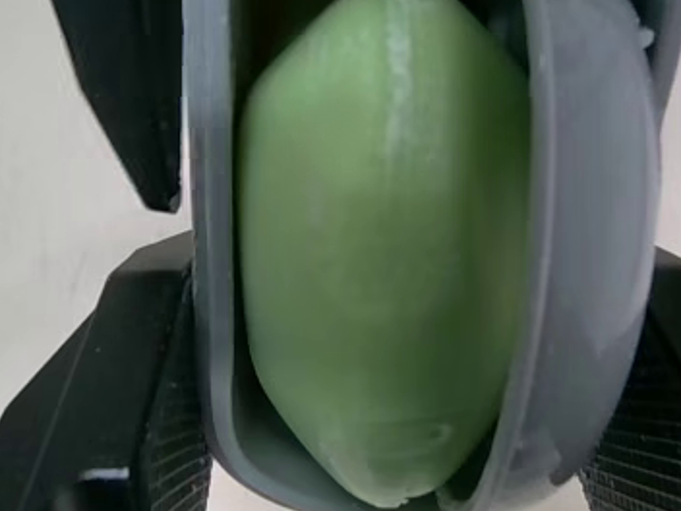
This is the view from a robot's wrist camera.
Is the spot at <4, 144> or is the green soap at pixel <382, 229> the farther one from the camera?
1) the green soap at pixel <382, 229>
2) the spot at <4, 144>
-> 2
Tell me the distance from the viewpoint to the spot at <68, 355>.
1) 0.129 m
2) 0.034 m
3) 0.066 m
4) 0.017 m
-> 3
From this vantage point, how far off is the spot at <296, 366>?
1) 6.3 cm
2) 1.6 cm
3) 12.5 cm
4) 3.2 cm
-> 1
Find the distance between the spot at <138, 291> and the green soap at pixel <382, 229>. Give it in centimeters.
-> 2.7 cm
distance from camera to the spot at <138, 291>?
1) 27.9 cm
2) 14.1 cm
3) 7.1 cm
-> 3
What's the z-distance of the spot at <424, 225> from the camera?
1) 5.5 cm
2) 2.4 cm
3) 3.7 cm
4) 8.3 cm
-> 1
